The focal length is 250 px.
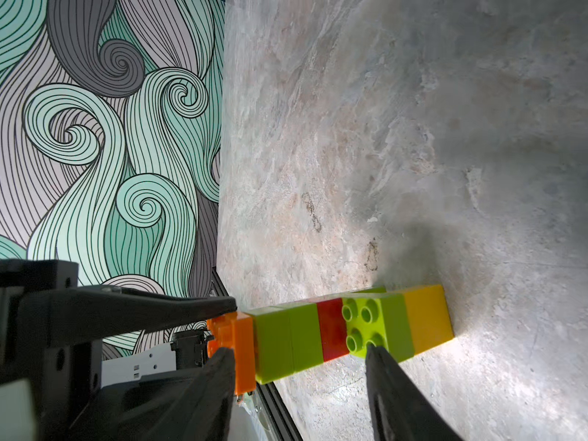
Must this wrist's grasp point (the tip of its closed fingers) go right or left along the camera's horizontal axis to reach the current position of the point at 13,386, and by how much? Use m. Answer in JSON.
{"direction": "left", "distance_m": 0.110}

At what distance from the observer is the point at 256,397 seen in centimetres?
45.0

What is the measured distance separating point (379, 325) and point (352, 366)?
127 millimetres

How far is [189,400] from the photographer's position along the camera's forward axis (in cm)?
6.9

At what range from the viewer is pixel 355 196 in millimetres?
217

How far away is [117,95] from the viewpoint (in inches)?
23.70

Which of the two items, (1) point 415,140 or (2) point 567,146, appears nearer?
(2) point 567,146

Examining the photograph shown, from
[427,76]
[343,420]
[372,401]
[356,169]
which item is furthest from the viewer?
[343,420]

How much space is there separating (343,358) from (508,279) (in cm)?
16.3

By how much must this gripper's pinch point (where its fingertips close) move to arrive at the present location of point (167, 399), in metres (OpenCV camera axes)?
(-0.064, 0.032, 0.027)

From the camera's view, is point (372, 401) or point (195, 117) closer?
point (372, 401)

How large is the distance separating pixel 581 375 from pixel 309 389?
0.250m

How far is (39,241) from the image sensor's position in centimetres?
58.8

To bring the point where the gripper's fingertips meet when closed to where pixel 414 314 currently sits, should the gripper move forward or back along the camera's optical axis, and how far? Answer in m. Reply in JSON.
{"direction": "forward", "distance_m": 0.042}

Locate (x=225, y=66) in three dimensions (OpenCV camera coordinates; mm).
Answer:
(-168, -355, 608)

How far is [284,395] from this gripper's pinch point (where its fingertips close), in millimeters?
321

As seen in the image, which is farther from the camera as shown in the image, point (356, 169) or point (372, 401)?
point (356, 169)

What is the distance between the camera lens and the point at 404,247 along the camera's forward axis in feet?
0.585

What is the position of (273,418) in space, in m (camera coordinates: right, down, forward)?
(-0.032, 0.292, 0.394)

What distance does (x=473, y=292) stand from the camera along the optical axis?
0.464ft

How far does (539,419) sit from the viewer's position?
11.9cm

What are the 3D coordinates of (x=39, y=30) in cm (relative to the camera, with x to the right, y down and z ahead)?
(-53.6, -37.1, 51.8)

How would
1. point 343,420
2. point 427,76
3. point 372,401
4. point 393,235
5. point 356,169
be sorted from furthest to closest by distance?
point 343,420, point 356,169, point 393,235, point 427,76, point 372,401

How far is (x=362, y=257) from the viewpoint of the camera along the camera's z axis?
0.703 feet

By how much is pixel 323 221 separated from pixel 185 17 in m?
0.692

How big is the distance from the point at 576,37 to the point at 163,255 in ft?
2.686

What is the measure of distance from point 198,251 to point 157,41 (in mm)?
535
